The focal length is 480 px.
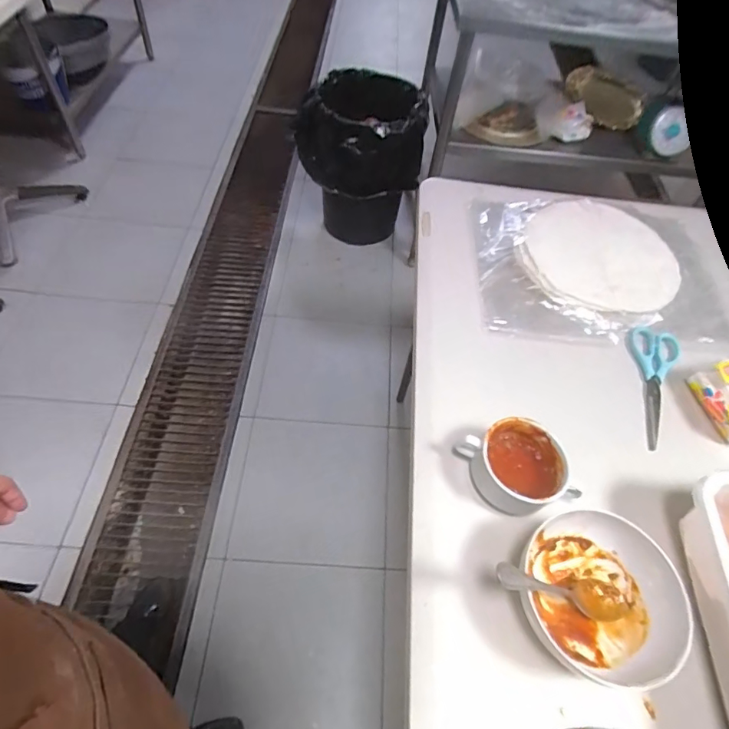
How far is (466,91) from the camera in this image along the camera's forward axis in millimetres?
1564

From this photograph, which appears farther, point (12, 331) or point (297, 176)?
point (297, 176)

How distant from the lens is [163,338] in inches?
64.97

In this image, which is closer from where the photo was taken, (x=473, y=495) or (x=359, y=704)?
(x=473, y=495)

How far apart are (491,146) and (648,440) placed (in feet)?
3.94

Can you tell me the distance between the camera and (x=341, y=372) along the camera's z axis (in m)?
1.64

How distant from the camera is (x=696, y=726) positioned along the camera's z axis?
0.46m

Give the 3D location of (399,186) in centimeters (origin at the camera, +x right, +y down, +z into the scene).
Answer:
(13.4, -68.1, 182.6)

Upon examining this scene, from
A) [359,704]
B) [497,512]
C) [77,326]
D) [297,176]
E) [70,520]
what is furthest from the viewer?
[297,176]

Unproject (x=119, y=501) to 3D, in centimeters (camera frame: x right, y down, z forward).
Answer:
(-69.1, 38.6, 134.3)

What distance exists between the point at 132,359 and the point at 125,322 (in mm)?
143

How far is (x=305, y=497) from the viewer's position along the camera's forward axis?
1350mm

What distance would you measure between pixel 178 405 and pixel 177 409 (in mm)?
14

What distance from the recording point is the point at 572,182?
5.550 feet

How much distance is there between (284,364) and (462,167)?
900 mm

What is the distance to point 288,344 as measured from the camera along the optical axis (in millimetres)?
1692

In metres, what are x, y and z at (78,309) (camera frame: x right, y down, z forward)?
(-1.018, -0.195, 1.696)

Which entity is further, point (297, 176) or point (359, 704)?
point (297, 176)

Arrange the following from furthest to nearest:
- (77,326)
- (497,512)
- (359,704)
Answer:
1. (77,326)
2. (359,704)
3. (497,512)

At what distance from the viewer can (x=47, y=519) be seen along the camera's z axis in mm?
1332

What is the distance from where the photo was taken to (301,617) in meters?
1.19

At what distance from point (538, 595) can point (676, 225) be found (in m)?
0.78

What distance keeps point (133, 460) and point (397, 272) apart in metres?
1.15
